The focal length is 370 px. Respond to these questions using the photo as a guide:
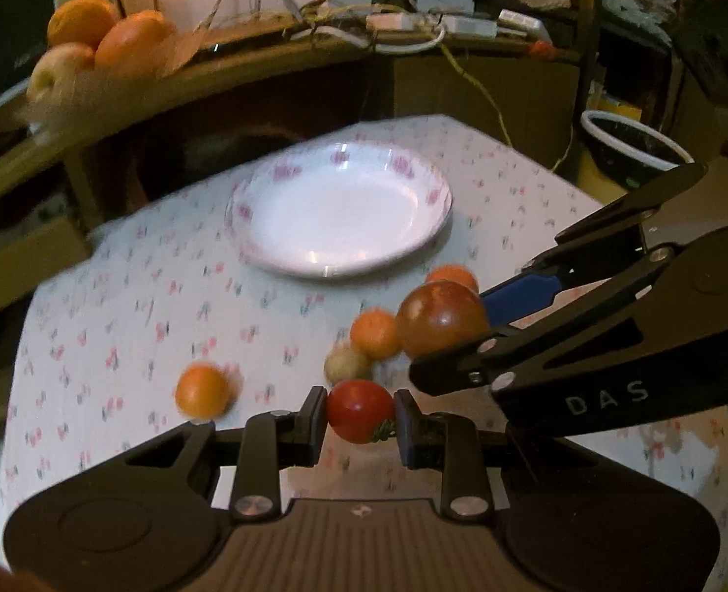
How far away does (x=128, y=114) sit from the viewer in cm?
26.8

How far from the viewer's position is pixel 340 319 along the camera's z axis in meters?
0.237

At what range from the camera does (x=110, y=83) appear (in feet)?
0.769

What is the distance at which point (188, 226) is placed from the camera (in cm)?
31.9

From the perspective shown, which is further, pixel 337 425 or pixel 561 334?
pixel 337 425

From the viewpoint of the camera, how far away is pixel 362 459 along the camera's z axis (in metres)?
0.173

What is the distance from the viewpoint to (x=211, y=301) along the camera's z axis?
252 mm

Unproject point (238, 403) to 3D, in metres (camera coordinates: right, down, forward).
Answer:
(-0.073, 0.062, 0.196)

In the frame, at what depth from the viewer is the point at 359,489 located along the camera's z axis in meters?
0.162

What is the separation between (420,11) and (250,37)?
0.287 m

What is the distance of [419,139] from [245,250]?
0.273 metres

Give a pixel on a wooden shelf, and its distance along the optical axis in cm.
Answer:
(239, 64), 30.6 cm

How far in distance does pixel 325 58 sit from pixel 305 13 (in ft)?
0.675

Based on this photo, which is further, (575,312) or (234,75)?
(234,75)

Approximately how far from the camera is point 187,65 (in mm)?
343

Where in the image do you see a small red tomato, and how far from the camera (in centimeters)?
(360, 410), 14.1 centimeters

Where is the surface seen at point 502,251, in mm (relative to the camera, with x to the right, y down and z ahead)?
(109, -36, 274)

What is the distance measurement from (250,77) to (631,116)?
3.634 feet

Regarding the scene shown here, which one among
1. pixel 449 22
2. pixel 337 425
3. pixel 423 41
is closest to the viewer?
pixel 337 425
